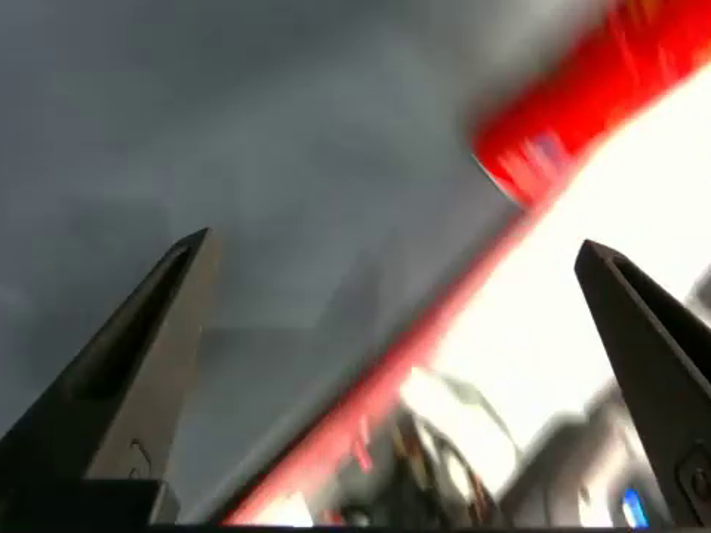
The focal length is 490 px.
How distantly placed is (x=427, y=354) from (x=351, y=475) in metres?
0.065

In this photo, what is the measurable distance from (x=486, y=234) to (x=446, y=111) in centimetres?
7.8

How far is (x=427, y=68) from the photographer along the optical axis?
0.946 feet

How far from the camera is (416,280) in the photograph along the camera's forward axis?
0.787ft

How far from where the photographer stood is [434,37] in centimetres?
29.9

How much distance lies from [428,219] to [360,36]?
0.117 meters

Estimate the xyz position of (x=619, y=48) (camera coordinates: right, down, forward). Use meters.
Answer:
(0.108, -0.090, 0.194)

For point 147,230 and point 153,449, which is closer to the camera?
point 153,449

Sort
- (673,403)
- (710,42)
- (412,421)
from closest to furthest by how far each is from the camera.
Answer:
(673,403), (710,42), (412,421)

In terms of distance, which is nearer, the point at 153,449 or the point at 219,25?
the point at 153,449

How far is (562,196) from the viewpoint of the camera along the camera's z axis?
0.298m

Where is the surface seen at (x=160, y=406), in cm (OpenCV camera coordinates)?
(-3.7, 2.6, 9.0)

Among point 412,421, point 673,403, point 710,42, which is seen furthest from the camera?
point 412,421

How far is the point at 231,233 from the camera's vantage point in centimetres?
21.7

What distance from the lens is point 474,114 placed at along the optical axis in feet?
0.950

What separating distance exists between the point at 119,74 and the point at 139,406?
19.4 centimetres

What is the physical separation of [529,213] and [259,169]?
158 mm

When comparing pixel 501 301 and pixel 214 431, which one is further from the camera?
pixel 501 301

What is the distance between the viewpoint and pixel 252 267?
0.705ft

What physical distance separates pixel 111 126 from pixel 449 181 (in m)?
0.170

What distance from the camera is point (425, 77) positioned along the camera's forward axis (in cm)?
28.6

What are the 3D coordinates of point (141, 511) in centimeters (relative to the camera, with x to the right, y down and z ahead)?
(-2.7, 3.1, 6.0)

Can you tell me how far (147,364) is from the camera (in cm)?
8.4
